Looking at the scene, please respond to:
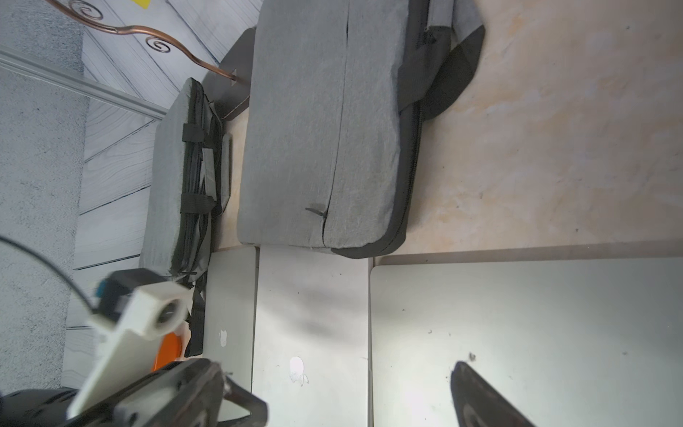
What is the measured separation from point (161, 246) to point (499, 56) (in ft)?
1.996

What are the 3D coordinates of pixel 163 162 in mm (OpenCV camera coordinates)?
(-425, -113, 580)

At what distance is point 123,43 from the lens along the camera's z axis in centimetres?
52.1

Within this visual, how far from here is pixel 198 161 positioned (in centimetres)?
47.8

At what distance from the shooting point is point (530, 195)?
0.165m

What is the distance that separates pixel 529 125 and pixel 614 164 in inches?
1.94

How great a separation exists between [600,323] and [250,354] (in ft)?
1.284

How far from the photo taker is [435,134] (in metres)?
0.214

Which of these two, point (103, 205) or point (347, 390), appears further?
point (103, 205)

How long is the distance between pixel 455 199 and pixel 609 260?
0.091 m

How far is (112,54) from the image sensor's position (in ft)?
1.787

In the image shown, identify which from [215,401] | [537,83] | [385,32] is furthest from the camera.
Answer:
[385,32]

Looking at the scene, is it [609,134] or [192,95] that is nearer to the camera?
[609,134]

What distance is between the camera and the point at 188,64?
0.561 metres

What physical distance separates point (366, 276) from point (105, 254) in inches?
28.68

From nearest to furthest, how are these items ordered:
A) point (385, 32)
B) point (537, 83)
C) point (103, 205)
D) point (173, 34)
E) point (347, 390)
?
point (537, 83) < point (385, 32) < point (347, 390) < point (173, 34) < point (103, 205)

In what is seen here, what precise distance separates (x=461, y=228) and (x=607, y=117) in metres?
0.098

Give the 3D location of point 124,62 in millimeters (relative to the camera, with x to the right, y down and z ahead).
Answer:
(-496, -321, 563)

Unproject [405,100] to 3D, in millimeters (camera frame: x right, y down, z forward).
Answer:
(49, -79, 188)

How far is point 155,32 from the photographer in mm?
383

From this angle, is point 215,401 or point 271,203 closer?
point 215,401

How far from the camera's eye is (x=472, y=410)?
7.5 centimetres

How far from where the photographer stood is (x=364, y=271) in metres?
0.242
